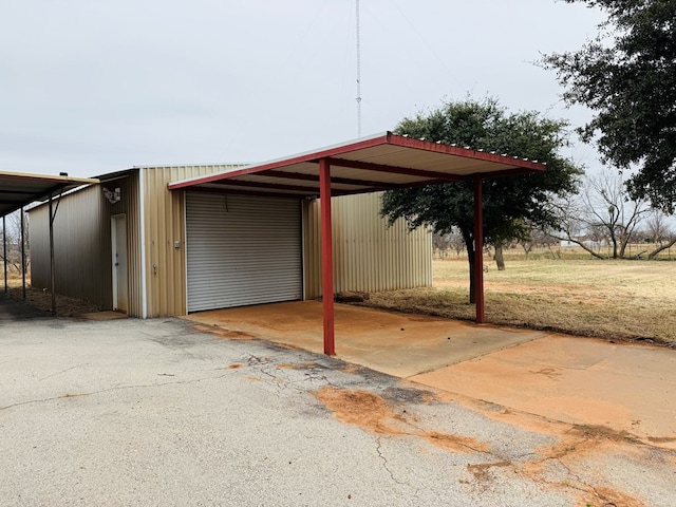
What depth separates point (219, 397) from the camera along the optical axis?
446cm

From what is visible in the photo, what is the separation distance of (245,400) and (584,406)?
3045 mm

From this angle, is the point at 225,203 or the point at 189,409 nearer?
the point at 189,409

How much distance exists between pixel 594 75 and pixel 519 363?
4606 millimetres

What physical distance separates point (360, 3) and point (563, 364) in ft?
33.5

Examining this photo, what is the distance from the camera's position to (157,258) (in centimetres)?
968

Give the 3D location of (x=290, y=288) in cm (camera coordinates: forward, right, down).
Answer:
(1214, -119, 90)

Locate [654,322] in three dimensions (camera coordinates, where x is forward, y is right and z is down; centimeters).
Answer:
(849, 560, 123)

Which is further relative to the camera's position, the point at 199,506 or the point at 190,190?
the point at 190,190

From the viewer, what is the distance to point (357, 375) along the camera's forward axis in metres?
5.31

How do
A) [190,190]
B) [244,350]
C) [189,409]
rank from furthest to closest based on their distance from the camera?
[190,190], [244,350], [189,409]

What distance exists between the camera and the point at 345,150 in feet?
19.3

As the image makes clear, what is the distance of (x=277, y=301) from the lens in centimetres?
1184

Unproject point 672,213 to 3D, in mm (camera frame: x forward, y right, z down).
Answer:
(7215, 5031, -596)

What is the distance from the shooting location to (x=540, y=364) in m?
5.75

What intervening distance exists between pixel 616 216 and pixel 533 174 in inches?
1208

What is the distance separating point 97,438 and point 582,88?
7.91 m

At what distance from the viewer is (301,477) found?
2.89 metres

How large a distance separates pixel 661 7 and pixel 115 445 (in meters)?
7.55

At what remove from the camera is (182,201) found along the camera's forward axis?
33.1ft

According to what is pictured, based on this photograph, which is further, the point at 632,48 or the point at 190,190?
the point at 190,190

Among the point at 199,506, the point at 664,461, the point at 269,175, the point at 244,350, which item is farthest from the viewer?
the point at 269,175

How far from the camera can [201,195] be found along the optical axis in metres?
10.4
